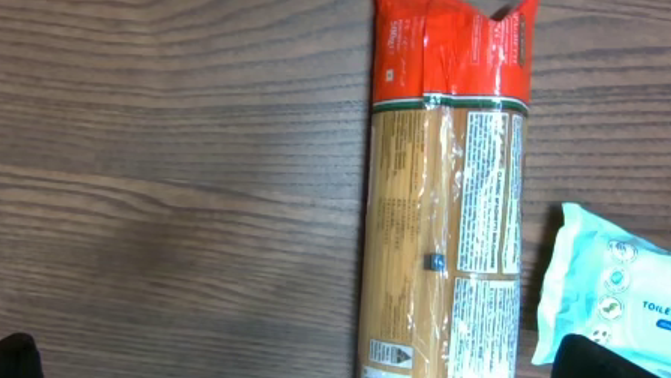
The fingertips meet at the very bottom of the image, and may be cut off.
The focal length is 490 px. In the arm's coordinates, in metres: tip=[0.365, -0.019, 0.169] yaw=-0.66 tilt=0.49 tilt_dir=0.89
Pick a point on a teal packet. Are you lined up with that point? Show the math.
Teal packet: at (664, 306)
Where the gripper would land: (283, 260)
Gap right in the picture ≈ 0.198 m
Gap up in the picture ≈ -0.020 m
Picture right, in the arm's axes = (cos(yaw), sin(yaw)) = (cos(-0.66), sin(-0.66)) = (0.790, -0.613)
Picture up, in the arm's axes = (-sin(yaw), cos(yaw)) = (0.613, 0.790)
Move = gap right × picture right + gap up × picture up = 0.198 × (0.790, -0.613) + (-0.020) × (0.613, 0.790) = (0.144, -0.137) m
Goal = tip + move = (0.365, -0.019) + (0.144, -0.137) = (0.509, -0.156) m
Length of the move = √(0.144² + (-0.137)²) = 0.199 m
Lined up (within 0.02 m)? 0.199 ≥ 0.02, so no
